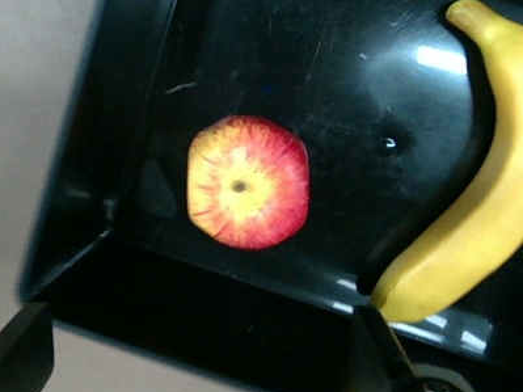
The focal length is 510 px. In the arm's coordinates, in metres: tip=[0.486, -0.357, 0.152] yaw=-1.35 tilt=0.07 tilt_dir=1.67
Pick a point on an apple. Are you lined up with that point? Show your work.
Apple: pixel (248, 163)
Going straight down, the gripper lands at: (226, 249)
Offset right in the image ~ 0.012 m
Offset up in the image ~ 0.044 m
Image right, in the arm's axes = (cos(yaw), sin(yaw)) = (cos(-1.35), sin(-1.35)) = (0.219, -0.976)
Image up, in the arm's axes = (-sin(yaw), cos(yaw)) = (0.976, 0.219)
Move = offset right * image right + offset up * image up = 0.012 * (0.219, -0.976) + 0.044 * (0.976, 0.219) = (0.046, -0.002) m
Target = tip + move = (0.486, -0.357) + (0.046, -0.002) = (0.532, -0.359) m
Length of the move = sqrt(0.046**2 + (-0.002)**2) = 0.046 m
Lined up (within 0.02 m)? 0.046 >= 0.02, so no
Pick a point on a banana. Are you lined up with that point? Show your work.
Banana: pixel (515, 188)
Going straight down, the gripper lands at: (226, 249)
Offset right in the image ~ 0.153 m
Offset up in the image ~ 0.026 m
Image right, in the arm's axes = (cos(yaw), sin(yaw)) = (cos(-1.35), sin(-1.35)) = (0.219, -0.976)
Image up, in the arm's axes = (-sin(yaw), cos(yaw)) = (0.976, 0.219)
Move = offset right * image right + offset up * image up = 0.153 * (0.219, -0.976) + 0.026 * (0.976, 0.219) = (0.059, -0.144) m
Target = tip + move = (0.486, -0.357) + (0.059, -0.144) = (0.545, -0.501) m
Length of the move = sqrt(0.059**2 + (-0.144)**2) = 0.156 m
Lined up (within 0.02 m)? 0.156 >= 0.02, so no
